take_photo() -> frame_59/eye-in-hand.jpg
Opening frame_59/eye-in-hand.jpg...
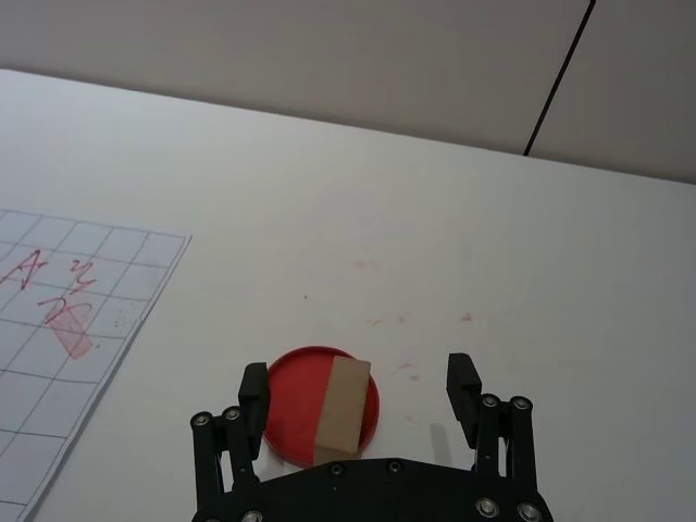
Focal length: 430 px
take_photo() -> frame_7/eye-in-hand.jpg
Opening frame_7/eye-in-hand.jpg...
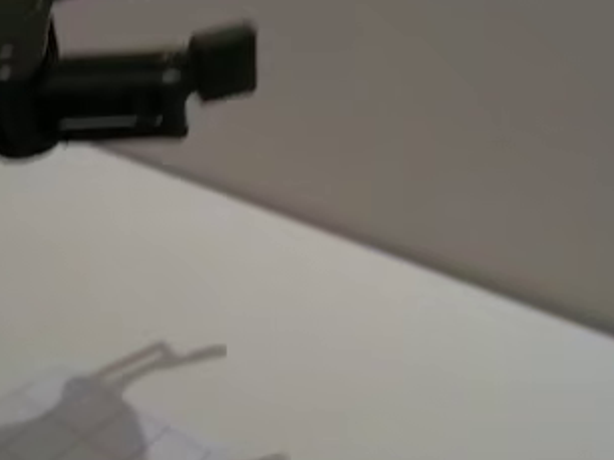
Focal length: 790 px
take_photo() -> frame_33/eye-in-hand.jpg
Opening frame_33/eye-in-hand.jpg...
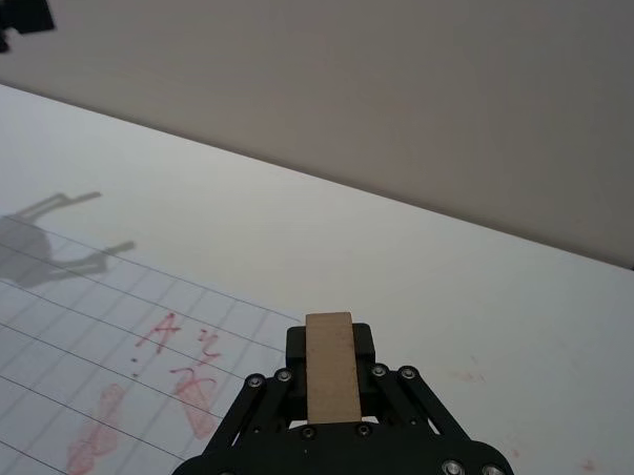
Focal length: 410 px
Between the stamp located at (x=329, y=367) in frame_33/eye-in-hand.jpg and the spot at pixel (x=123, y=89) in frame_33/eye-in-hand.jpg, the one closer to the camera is the stamp located at (x=329, y=367) in frame_33/eye-in-hand.jpg.
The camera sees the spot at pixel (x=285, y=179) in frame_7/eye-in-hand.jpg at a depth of 52.1cm.
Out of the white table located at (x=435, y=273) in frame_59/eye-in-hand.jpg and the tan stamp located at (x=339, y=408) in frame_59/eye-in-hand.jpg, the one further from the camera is the white table.
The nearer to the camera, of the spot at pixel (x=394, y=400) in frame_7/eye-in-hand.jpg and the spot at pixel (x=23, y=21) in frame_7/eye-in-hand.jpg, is the spot at pixel (x=23, y=21) in frame_7/eye-in-hand.jpg.
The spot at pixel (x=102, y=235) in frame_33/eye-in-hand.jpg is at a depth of 34.6cm.
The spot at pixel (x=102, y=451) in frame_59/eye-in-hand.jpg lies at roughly 19.7cm from the camera.
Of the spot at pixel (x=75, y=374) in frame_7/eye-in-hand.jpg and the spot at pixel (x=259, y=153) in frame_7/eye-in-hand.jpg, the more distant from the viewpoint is the spot at pixel (x=259, y=153) in frame_7/eye-in-hand.jpg.
